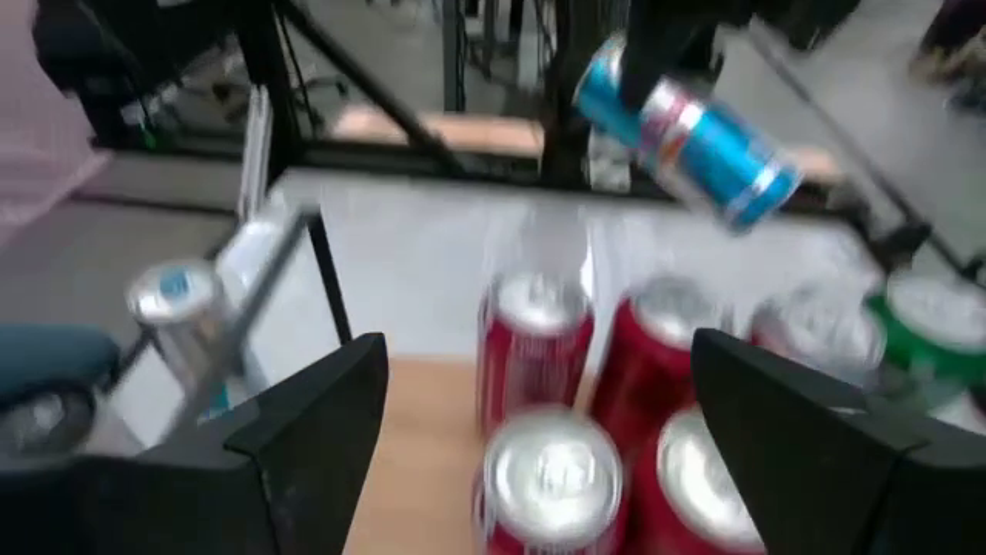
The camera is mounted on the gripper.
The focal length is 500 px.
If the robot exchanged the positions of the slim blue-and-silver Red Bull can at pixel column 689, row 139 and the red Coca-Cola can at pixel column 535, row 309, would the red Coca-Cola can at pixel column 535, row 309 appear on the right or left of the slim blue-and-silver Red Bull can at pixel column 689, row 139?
Right.
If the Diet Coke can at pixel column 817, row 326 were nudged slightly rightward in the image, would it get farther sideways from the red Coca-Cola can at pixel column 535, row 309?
Yes.
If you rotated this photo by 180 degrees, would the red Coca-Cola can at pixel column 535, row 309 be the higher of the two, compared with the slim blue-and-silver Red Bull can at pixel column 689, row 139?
Yes.
